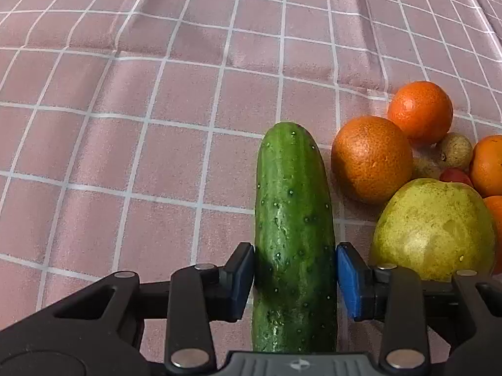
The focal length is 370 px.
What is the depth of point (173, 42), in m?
0.232
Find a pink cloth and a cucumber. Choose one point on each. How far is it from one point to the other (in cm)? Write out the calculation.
Pink cloth: pixel (104, 54), depth ≈ 21.4 cm
Cucumber: pixel (295, 239), depth ≈ 14.1 cm
Offset across the image ≈ 16.5 cm
Depth offset = 21.4 − 14.1 = 7.3 cm
Straight-line distance = √(offset across the image² + depth offset²) = √(16.5² + 7.3²) = 18.0 cm
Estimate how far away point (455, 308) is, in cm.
8.6
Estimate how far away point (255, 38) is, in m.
0.253
